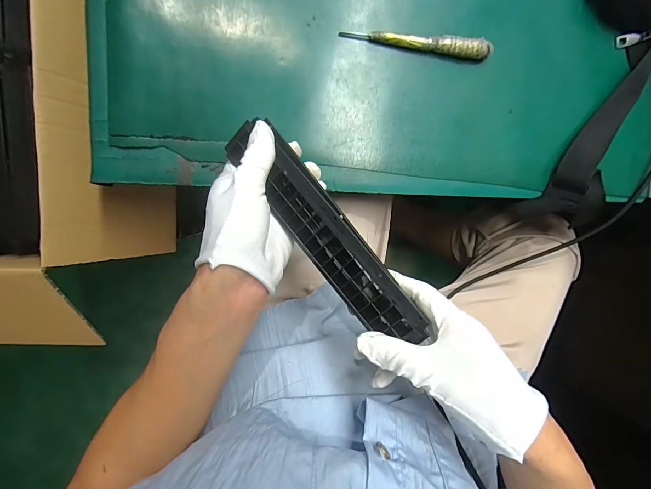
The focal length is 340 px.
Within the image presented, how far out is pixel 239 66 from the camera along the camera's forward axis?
34.7 cm

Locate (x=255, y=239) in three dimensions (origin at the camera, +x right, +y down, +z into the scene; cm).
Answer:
(-4.8, -0.3, 23.2)

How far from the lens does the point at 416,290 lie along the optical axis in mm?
269

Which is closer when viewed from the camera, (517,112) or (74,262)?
(517,112)

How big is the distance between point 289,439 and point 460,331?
13.3 cm

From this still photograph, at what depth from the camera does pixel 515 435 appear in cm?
21.4

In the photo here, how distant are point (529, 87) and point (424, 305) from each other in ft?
0.95

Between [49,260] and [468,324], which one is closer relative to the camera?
[468,324]

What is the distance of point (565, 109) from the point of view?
37.4 centimetres

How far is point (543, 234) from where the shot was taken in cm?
49.5

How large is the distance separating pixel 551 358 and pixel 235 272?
42.32 inches

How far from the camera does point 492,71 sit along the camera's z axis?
0.37 meters

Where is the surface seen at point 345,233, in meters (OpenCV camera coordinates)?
(0.016, -0.009, 0.266)

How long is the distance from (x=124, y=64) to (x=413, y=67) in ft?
0.96

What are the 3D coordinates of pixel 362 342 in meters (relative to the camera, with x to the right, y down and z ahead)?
(0.027, 0.072, 0.250)

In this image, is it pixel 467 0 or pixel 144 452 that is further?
pixel 467 0

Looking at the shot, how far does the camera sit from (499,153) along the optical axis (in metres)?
0.38

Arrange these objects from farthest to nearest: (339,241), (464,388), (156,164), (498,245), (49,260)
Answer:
(498,245)
(49,260)
(156,164)
(339,241)
(464,388)

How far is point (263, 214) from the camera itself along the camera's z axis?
242 mm

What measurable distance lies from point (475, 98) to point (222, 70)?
0.27 meters

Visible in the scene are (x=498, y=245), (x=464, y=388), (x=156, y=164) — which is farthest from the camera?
(x=498, y=245)

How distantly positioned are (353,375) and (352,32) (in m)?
0.35

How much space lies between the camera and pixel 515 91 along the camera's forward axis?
1.231 ft
